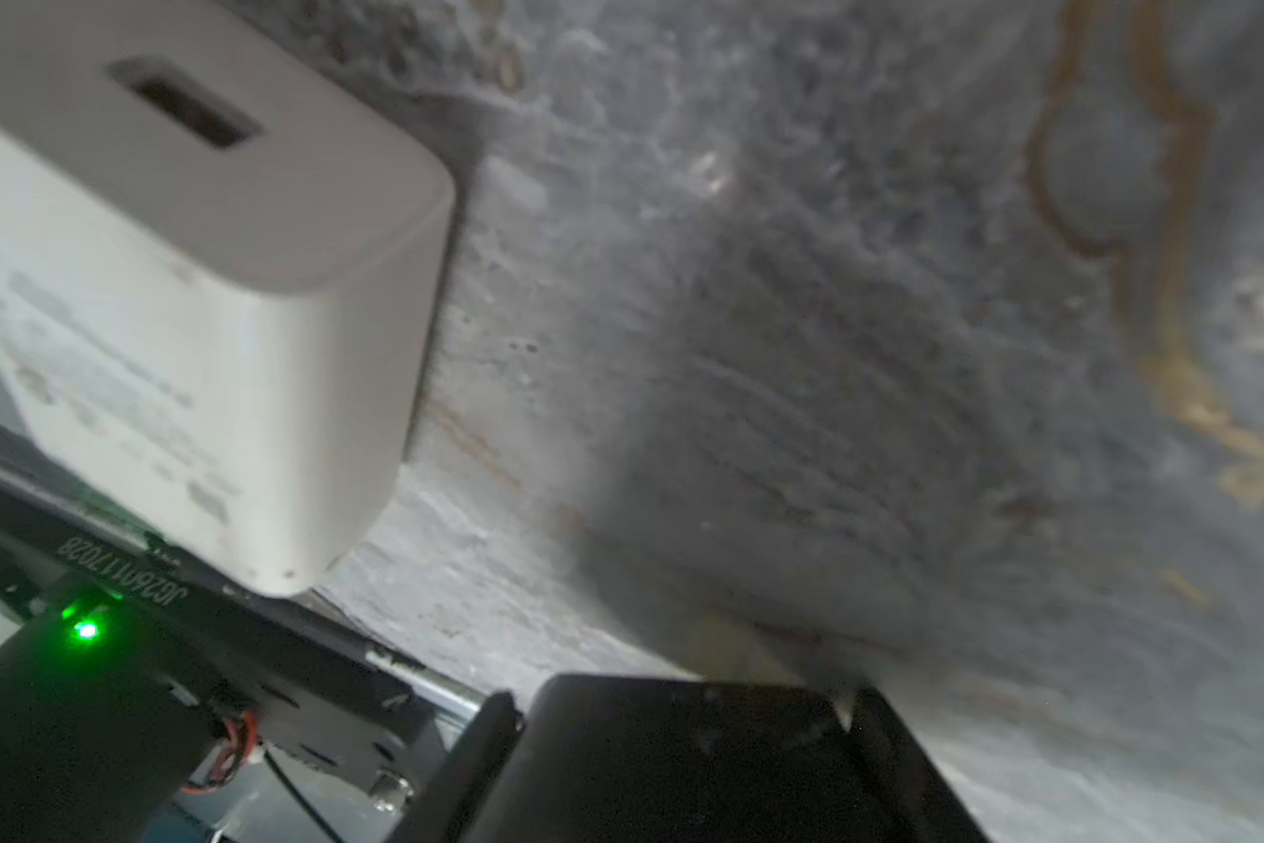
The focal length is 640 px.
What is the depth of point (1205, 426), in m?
0.055
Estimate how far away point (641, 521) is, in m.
0.088
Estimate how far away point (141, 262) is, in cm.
5.1
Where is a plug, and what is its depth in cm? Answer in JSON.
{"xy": [130, 232], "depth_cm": 4.9}
